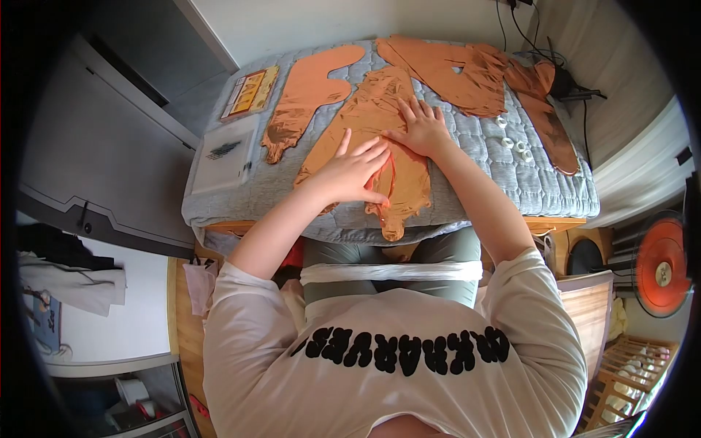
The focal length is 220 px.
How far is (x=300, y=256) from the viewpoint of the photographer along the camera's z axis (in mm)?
671

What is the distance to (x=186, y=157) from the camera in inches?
47.67

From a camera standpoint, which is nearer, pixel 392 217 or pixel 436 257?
pixel 392 217

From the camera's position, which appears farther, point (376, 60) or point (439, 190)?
point (376, 60)

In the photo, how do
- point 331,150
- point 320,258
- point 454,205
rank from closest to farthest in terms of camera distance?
1. point 454,205
2. point 331,150
3. point 320,258

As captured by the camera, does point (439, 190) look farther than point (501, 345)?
Yes

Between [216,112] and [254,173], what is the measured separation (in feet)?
1.136

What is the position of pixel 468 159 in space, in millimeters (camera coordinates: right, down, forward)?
(193, -119, 347)

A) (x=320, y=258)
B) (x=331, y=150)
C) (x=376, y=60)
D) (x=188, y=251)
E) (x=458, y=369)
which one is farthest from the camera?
(x=188, y=251)

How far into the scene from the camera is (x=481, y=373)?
18.4 centimetres

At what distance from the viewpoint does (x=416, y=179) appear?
0.415 meters

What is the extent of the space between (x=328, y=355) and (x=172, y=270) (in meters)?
1.705

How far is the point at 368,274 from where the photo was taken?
2.024 feet

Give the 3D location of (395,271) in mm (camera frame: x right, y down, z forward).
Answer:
(103, 123, 619)

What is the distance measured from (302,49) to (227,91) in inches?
11.72

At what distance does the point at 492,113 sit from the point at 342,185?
1.315 feet

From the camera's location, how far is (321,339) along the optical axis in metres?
0.284

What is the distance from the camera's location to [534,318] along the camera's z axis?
0.206 metres

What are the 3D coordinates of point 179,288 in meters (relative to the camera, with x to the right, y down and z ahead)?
(-1.328, 0.448, 1.217)

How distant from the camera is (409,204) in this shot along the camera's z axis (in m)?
0.409

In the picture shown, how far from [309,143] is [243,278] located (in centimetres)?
31.6

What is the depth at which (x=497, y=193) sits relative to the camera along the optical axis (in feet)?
1.015

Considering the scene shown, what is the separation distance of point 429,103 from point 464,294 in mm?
487
